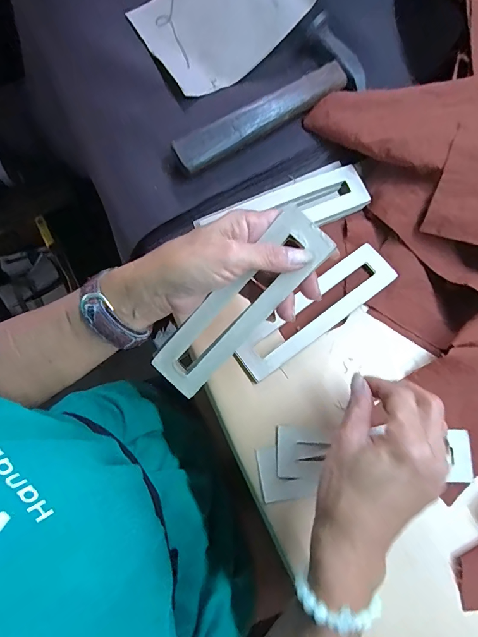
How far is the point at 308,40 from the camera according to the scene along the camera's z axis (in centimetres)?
33.3

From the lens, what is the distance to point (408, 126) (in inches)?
11.88

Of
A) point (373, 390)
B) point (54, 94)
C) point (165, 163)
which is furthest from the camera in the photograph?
point (54, 94)

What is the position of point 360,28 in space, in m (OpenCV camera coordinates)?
(0.115, -0.274, 0.333)

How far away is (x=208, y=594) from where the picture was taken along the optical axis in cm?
35.6

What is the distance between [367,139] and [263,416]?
26.1cm

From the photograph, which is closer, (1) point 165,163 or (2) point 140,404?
(1) point 165,163

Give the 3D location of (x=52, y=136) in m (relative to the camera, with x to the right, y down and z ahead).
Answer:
(-0.329, -0.321, 0.625)

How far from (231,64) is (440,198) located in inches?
9.39

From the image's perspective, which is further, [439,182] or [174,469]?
[174,469]

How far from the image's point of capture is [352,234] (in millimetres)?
333

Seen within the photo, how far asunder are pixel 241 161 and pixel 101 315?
0.667 feet

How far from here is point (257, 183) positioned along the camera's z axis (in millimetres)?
343

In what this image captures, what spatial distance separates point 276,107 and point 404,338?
241 millimetres

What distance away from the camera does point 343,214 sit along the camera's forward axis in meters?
0.335

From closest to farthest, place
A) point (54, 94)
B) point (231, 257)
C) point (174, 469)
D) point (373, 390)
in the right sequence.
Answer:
point (231, 257) < point (373, 390) < point (174, 469) < point (54, 94)

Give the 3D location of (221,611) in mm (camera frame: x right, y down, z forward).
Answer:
(-17, 291, 352)

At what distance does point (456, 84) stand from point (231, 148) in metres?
0.196

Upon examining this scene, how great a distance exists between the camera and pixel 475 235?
0.288 metres

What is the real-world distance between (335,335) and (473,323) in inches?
4.35

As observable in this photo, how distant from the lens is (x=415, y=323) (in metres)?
0.315

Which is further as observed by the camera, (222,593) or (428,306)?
(222,593)

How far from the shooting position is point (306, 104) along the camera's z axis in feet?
1.093
